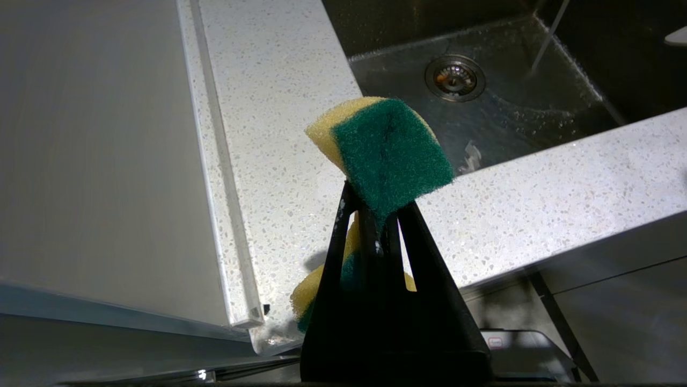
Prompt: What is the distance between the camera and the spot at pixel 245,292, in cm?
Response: 23.6 cm

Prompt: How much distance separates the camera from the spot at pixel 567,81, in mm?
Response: 587 mm

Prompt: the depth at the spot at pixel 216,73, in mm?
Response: 324 mm

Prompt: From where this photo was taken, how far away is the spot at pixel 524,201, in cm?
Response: 27.2 cm

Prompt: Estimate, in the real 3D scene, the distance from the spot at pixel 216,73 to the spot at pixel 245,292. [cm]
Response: 20.6 cm

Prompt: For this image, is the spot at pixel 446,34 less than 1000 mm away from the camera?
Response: yes

